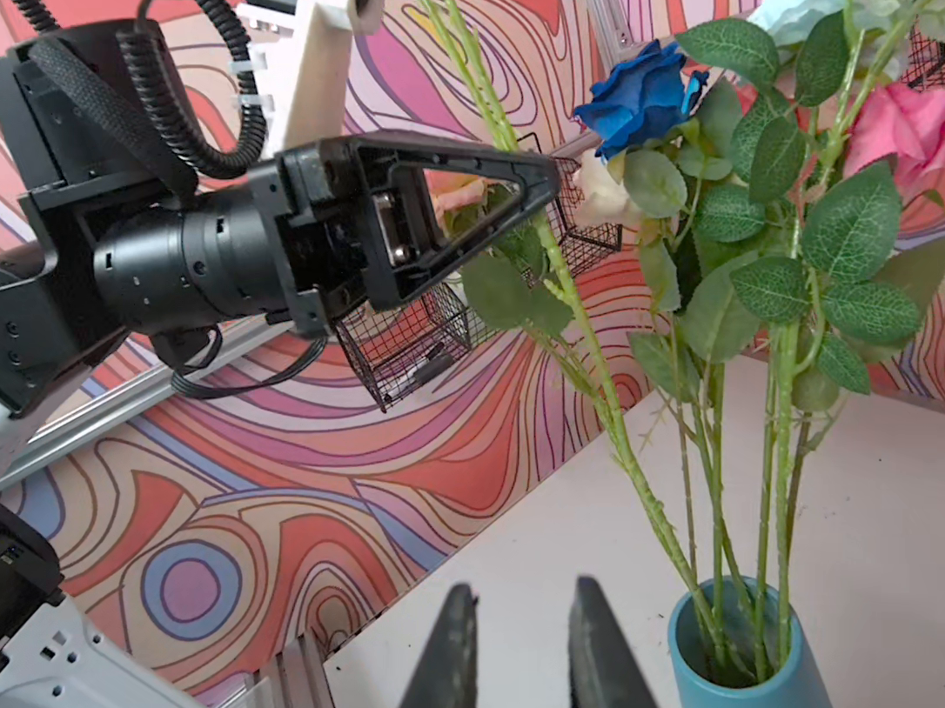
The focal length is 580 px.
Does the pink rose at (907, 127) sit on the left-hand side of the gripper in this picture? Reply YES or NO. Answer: NO
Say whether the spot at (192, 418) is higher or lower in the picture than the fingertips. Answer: higher
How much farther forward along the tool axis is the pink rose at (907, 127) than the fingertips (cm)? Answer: 19.5
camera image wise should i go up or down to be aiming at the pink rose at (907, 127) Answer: up
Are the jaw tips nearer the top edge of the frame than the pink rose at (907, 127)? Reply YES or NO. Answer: NO
